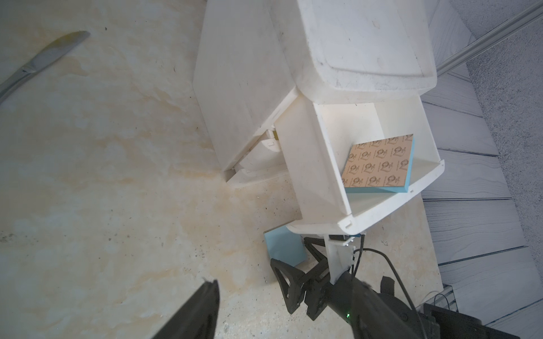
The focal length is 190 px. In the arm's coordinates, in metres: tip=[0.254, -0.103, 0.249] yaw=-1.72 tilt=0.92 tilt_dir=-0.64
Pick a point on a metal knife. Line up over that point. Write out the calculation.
Metal knife: at (59, 47)
Spot straight below the gripper: (197, 258)
Gap right in the picture ≈ -0.209 m
Gap up in the picture ≈ 0.264 m
Picture right, in the arm's axes = (cos(yaw), sin(yaw)) = (cos(-1.72), sin(-1.72)) = (-0.149, -0.989)
Picture up, in the arm's axes = (-sin(yaw), cos(yaw)) = (0.989, -0.149)
Move = gap right × picture right + gap up × picture up = -0.209 × (-0.149, -0.989) + 0.264 × (0.989, -0.149) = (0.292, 0.167) m
New position = tip + move = (0.254, -0.103) + (0.292, 0.167) = (0.546, 0.064) m
Distance to move = √(0.292² + 0.167²) = 0.336 m
Already lined up (within 0.02 m)? 0.336 ≥ 0.02, so no
